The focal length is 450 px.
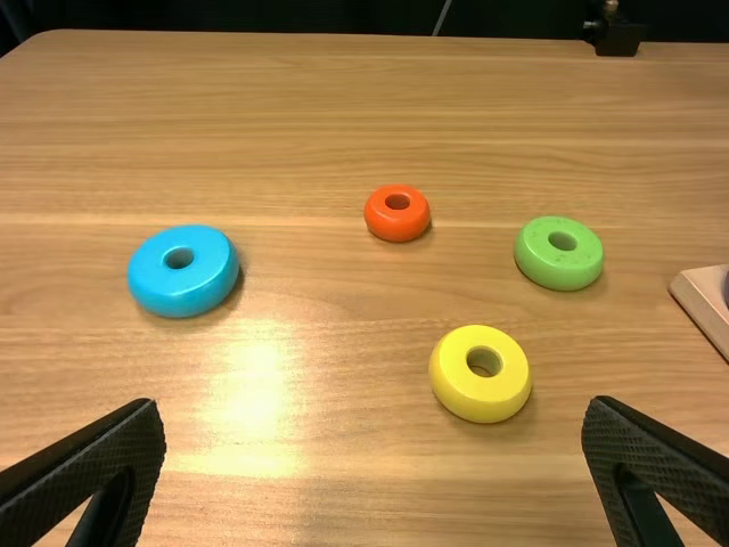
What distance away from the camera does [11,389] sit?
8.52 inches

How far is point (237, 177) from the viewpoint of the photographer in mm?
339

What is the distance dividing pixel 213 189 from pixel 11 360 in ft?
0.53

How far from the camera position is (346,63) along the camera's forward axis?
487 millimetres

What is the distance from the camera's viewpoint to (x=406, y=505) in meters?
0.18

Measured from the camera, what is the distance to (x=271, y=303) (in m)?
0.26

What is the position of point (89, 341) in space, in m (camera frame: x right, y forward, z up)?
(-0.149, 0.236, -0.037)

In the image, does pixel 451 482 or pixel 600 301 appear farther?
pixel 600 301

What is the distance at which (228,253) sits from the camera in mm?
257

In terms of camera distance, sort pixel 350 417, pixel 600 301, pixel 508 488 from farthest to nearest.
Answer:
pixel 600 301 > pixel 350 417 > pixel 508 488

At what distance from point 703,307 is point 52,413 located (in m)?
0.34

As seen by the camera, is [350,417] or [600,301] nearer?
[350,417]

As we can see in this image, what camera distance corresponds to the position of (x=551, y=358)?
0.23 m

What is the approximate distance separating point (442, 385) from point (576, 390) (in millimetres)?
73

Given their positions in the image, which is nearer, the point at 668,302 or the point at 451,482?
the point at 451,482

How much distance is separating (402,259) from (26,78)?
44.4 cm

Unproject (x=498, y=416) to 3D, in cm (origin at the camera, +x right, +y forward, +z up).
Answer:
(5.8, 20.0, -6.5)

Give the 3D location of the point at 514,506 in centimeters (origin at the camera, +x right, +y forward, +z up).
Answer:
(6.1, 18.5, -9.9)

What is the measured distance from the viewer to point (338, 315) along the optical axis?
0.828 feet

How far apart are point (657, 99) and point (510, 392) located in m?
0.40

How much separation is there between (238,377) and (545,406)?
152 mm

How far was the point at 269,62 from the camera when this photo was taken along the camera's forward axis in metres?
0.48

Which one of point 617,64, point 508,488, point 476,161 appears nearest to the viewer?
point 508,488
